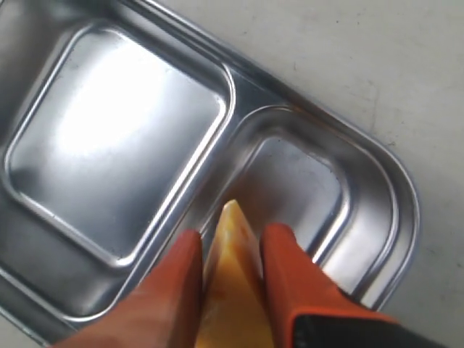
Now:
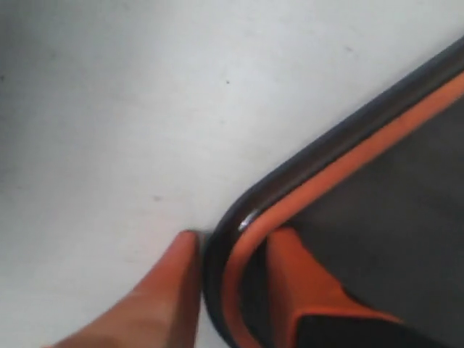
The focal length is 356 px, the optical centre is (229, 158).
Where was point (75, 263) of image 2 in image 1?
out of view
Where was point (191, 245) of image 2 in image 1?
on the gripper
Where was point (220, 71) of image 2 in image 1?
out of view
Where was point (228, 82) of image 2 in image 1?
out of view
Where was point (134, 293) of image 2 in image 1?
on the gripper
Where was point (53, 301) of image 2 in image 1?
out of view
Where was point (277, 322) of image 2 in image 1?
on the gripper
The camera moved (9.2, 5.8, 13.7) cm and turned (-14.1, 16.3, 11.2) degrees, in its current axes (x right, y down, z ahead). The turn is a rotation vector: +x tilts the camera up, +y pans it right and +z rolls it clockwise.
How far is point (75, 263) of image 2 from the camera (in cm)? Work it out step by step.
Same point in image 1: out of view, so can't triangulate
Depth ≈ 12.0 cm
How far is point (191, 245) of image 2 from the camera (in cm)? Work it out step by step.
Same point in image 1: it moves with the camera, so can't triangulate
Depth ≈ 10.3 cm
